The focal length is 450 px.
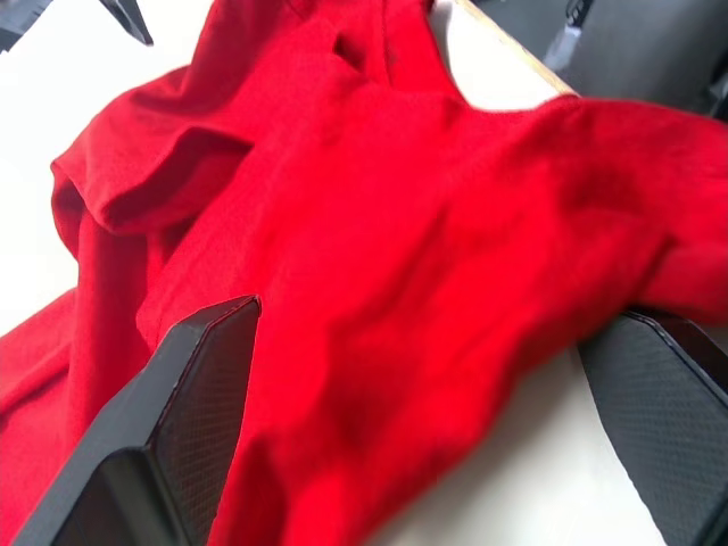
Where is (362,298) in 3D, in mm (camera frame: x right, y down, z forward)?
(0, 6, 99)

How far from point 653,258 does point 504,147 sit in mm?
37

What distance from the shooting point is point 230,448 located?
0.080 m

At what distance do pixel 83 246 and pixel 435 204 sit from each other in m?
0.126

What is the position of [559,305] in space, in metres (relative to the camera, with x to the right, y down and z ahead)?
(0.035, 0.006, 0.080)

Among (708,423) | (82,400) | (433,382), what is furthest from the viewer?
(82,400)

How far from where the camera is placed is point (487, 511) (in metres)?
0.094

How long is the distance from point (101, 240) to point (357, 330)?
0.348 feet

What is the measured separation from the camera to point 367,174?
0.392ft

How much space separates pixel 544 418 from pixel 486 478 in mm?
18

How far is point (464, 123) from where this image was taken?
0.367 ft

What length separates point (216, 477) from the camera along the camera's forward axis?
7.4cm

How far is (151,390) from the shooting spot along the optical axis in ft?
0.205

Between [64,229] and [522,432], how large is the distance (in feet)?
0.562

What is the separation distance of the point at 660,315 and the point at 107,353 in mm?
151

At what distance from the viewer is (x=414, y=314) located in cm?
9.6

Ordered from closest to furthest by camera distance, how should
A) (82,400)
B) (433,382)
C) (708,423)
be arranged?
(708,423), (433,382), (82,400)

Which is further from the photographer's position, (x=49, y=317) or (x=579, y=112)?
(x=49, y=317)

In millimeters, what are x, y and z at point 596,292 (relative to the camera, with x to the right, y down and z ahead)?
(41, 4, 79)

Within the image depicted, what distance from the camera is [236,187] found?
0.143m

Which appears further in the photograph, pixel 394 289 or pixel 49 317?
pixel 49 317

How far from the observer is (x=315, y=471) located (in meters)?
0.092

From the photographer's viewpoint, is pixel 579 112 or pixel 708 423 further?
pixel 579 112
